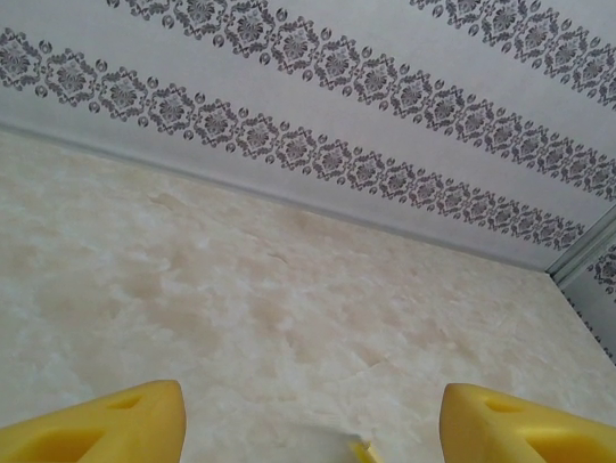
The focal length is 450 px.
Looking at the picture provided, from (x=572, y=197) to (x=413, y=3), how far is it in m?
0.49

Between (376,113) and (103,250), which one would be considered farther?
(376,113)

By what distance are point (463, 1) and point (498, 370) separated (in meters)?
0.48

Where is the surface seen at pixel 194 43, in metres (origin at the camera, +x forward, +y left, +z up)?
(0.540, 0.137, 0.225)

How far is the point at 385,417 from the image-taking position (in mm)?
453

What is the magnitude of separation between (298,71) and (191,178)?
21.3 cm

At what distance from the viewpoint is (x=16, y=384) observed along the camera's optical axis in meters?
0.33

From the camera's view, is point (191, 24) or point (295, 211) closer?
point (191, 24)

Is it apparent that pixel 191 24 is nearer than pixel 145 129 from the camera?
Yes

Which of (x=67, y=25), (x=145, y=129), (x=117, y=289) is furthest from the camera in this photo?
(x=145, y=129)

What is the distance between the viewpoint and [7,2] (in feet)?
1.57

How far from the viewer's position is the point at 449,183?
2.457 ft

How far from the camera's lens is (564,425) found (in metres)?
0.07

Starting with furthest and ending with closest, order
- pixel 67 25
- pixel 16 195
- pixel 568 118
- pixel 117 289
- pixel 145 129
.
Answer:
pixel 568 118
pixel 145 129
pixel 67 25
pixel 16 195
pixel 117 289

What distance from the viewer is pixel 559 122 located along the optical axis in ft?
2.33

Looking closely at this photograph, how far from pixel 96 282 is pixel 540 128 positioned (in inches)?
26.47

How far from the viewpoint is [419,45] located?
23.29 inches

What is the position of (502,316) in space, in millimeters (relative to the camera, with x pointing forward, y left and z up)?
(694, -304, -133)

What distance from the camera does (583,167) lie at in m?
0.78

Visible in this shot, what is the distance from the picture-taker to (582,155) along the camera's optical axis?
2.485 ft

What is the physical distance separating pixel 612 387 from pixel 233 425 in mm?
615

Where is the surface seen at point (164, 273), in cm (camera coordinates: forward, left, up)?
(47.2, 15.2, -4.4)

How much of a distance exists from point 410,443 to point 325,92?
1.444 feet
